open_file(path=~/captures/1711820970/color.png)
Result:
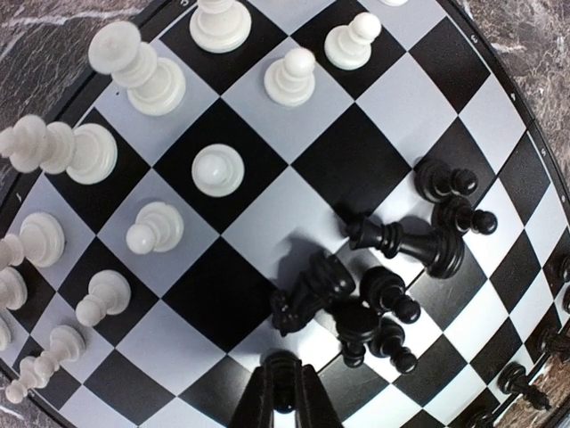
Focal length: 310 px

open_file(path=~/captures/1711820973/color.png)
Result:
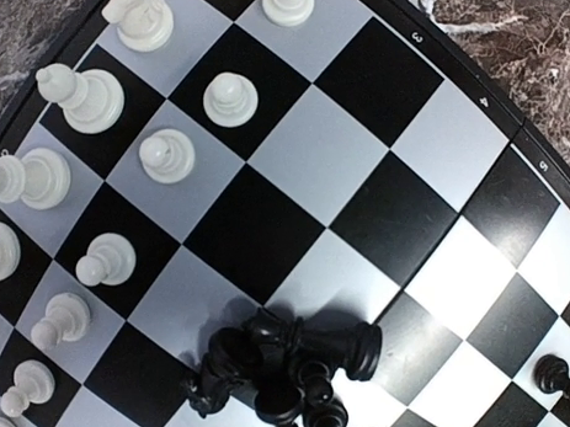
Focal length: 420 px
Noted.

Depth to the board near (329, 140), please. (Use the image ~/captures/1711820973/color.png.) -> 0.13 meters
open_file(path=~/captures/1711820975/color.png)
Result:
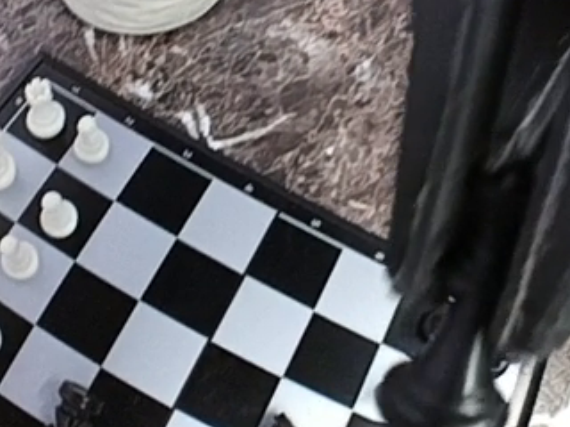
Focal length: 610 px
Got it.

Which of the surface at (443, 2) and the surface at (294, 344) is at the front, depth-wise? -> The surface at (443, 2)
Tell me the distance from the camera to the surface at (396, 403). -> 0.08 meters
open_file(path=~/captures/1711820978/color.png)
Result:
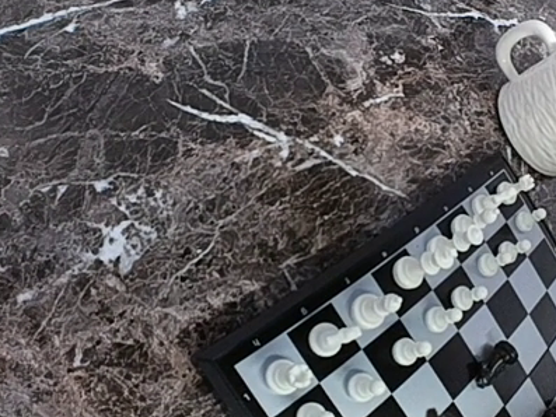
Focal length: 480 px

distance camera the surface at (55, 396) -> 0.21 meters
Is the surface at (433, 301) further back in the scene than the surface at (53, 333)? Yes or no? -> Yes
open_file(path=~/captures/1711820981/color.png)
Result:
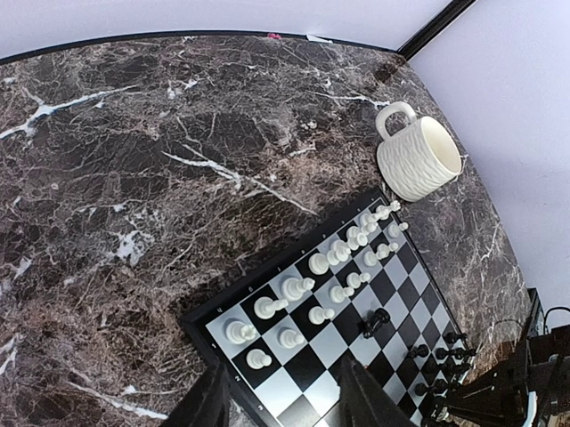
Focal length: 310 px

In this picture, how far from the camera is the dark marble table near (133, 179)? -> 0.25 meters
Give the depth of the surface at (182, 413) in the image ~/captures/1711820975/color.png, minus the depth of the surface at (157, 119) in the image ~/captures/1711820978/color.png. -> -0.05 meters
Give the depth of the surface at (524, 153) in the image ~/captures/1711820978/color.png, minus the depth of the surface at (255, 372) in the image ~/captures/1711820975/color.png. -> 0.13 meters
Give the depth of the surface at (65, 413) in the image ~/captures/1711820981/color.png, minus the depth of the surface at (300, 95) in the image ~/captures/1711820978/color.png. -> -0.17 meters
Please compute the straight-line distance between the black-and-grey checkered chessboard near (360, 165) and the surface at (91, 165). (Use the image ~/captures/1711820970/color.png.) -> 0.09 meters
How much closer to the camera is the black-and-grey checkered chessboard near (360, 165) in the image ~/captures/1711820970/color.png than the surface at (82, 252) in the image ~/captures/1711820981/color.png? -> 0.11 meters
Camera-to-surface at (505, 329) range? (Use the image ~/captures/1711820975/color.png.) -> 0.07 meters
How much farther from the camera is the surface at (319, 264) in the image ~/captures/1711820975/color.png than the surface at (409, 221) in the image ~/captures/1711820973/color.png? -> 0.13 meters
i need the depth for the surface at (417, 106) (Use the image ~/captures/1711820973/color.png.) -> 0.13 meters
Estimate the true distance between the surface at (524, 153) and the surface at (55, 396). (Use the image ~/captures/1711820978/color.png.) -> 0.39 meters
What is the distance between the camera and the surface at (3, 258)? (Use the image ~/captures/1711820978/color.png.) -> 0.22 meters
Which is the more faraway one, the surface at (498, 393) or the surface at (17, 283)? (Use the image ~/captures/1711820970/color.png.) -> The surface at (498, 393)
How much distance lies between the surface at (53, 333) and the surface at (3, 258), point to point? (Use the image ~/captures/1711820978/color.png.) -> 0.05 meters
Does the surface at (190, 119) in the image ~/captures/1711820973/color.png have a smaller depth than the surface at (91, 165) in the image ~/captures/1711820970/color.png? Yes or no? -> No
